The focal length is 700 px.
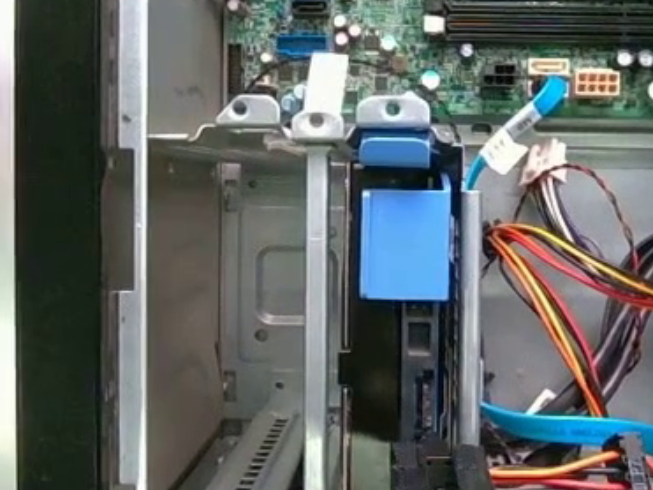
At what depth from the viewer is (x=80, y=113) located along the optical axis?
15.4 cm

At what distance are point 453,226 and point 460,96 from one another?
143mm

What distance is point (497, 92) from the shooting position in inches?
11.49

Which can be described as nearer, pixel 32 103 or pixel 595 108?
pixel 32 103

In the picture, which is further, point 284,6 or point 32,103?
point 284,6

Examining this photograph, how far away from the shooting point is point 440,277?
0.164 m

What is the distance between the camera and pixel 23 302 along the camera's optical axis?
0.158 meters

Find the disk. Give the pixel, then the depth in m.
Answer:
(407,252), 0.164 m

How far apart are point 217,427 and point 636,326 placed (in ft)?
0.582

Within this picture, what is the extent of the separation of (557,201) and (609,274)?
5.2cm

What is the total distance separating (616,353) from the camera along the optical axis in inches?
9.70

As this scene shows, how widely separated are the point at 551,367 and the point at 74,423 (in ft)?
0.723

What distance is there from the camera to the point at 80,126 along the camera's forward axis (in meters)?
0.154

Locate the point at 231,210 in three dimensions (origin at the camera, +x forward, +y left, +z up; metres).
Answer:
(0.324, 0.043, 0.016)

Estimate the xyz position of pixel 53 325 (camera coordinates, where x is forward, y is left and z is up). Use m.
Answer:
(0.158, 0.059, -0.017)

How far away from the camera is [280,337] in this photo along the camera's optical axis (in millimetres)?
326

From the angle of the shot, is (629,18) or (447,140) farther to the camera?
(629,18)

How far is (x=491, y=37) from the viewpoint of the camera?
28.5 cm
